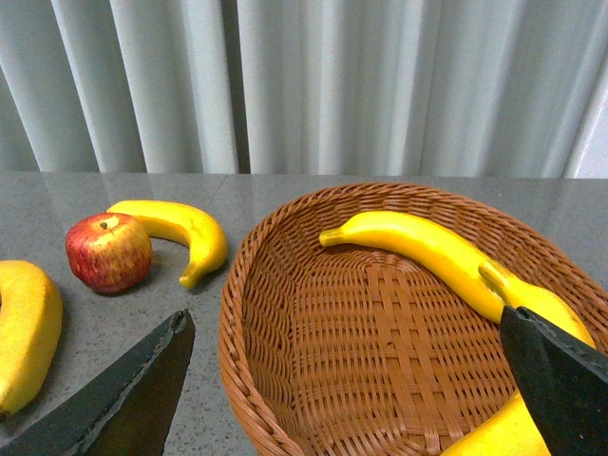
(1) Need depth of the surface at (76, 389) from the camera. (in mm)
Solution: 261 millimetres
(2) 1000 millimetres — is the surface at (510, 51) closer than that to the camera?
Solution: yes
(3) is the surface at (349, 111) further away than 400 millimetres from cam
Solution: yes
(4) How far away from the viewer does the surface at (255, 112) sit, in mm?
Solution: 581 millimetres
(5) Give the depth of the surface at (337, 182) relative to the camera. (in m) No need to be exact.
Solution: 0.60 metres
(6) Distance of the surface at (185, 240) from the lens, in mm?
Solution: 402 millimetres
